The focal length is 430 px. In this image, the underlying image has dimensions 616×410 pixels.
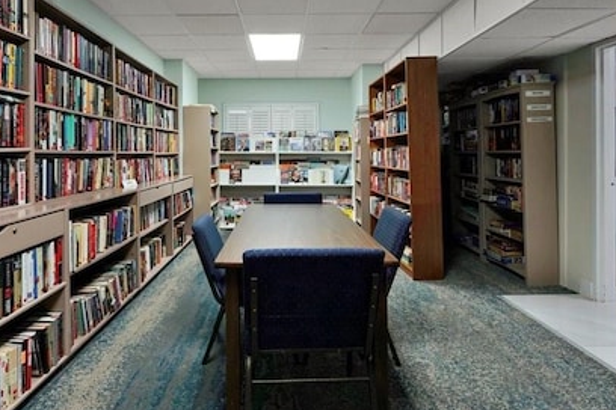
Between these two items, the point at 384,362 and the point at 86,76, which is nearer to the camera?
the point at 384,362

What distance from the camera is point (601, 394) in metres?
2.48

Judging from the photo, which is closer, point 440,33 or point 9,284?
point 9,284

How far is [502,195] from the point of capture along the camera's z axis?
4798 millimetres

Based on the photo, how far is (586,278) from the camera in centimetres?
402

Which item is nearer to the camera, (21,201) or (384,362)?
(384,362)

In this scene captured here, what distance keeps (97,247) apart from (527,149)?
3.83 metres

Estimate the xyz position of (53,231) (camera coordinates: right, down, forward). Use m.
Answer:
(-1.40, 0.14, 2.31)

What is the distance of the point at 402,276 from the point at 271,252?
10.4 ft

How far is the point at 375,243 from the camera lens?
250cm

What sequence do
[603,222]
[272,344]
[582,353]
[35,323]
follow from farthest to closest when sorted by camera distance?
[603,222]
[582,353]
[35,323]
[272,344]

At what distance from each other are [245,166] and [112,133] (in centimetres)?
354

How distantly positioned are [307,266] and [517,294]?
3040mm

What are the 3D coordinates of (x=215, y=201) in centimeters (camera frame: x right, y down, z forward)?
(-149, -8, 680)

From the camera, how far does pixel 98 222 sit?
9.78 feet

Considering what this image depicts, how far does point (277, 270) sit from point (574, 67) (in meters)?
3.65

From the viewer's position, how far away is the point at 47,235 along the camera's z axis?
225 centimetres

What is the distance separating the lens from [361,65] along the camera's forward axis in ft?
21.1

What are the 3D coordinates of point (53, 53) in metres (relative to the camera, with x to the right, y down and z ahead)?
(-1.70, -1.01, 2.70)

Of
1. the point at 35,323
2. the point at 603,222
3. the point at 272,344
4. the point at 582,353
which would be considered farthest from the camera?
the point at 603,222

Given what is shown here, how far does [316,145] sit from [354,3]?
3314 mm

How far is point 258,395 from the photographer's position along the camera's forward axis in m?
2.38

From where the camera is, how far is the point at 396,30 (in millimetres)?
4673
